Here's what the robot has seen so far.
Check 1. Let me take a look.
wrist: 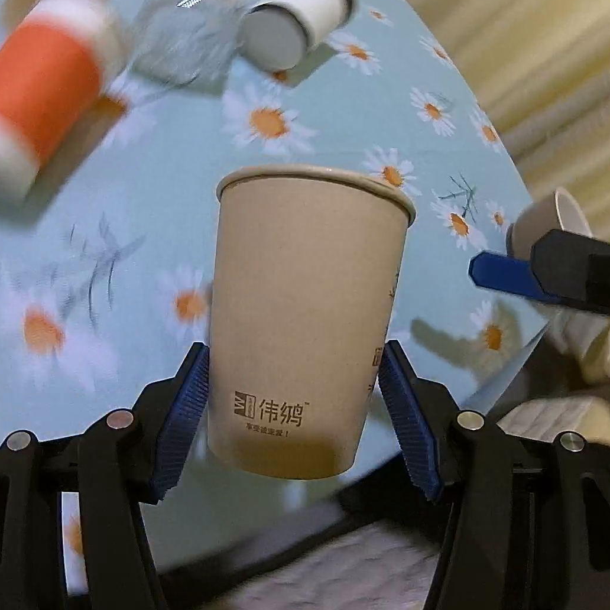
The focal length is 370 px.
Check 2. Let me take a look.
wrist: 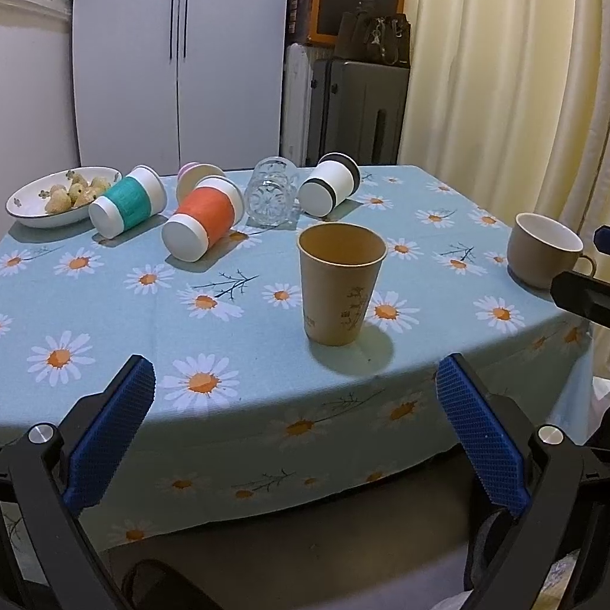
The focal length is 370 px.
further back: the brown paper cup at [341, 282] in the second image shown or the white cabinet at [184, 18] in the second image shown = white cabinet
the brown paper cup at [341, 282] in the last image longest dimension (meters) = 0.101
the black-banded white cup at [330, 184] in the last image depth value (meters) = 0.495
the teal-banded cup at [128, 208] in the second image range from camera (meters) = 0.420
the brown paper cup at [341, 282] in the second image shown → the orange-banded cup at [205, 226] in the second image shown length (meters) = 0.185
